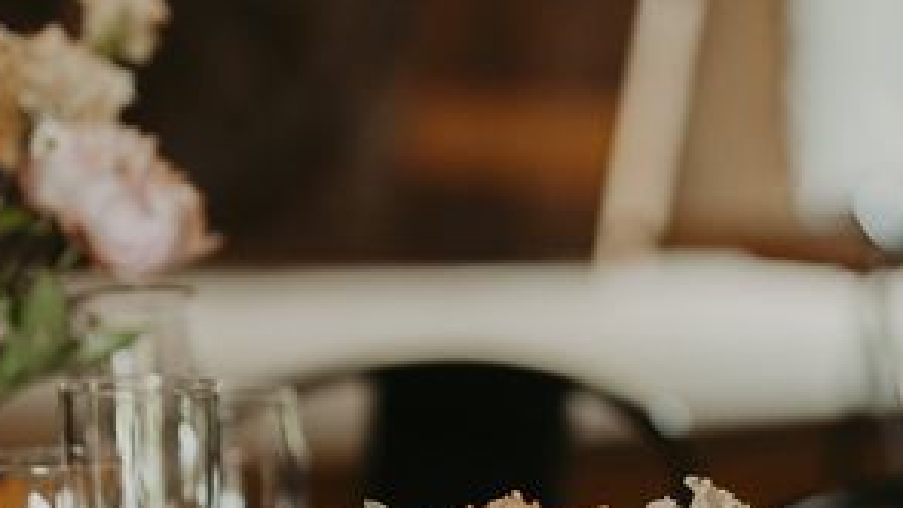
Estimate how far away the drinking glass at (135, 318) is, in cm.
210.7
